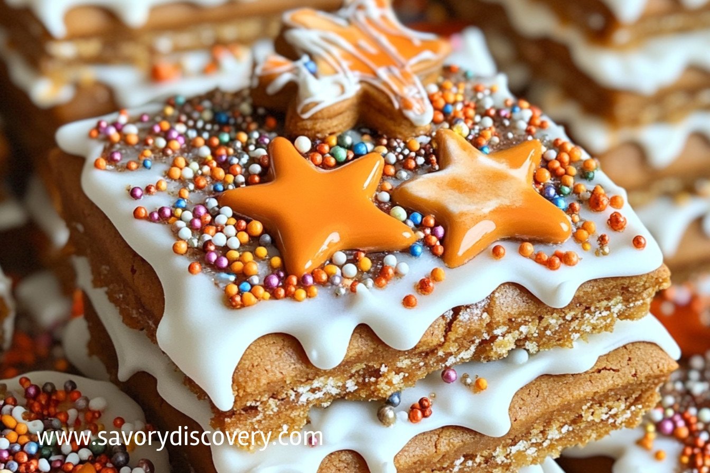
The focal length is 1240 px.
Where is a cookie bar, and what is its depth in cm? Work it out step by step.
Location: (367, 347)
Opposite edges: (95, 279), (645, 313)
Apparent size = √((645 - 95)² + (313 - 279)²) = 551 px
Real size ≈ 6.4 cm
Distance from the camera = focal length · real size / apparent size = 1240 · 6.4 / 551 = 14.4 cm
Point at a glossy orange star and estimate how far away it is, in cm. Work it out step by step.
Location: (319, 208)
Opposite edges: (226, 191), (411, 229)
Apparent size = √((411 - 226)² + (229 - 191)²) = 189 px
Real size ≈ 2.2 cm
Distance from the camera = focal length · real size / apparent size = 1240 · 2.2 / 189 = 14.4 cm
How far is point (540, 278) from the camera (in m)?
0.142
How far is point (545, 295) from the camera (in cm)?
14.2
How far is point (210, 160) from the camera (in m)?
0.154
